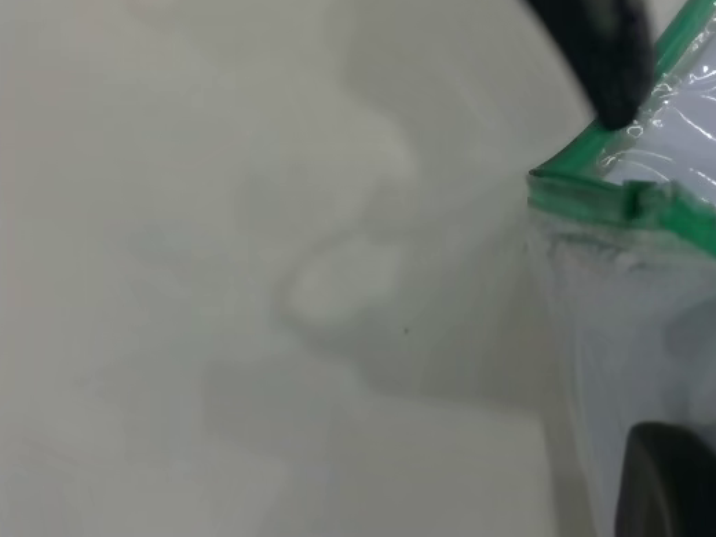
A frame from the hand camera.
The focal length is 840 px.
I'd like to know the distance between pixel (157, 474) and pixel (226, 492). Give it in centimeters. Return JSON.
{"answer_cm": 2.9}
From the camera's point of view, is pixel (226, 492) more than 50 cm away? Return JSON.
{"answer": false}
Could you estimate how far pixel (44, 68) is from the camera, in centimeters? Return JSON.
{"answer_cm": 42.5}
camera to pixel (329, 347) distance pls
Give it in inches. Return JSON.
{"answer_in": 12.7}
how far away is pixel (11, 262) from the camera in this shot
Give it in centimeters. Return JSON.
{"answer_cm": 37.8}
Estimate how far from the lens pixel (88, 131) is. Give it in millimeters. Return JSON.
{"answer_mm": 401}
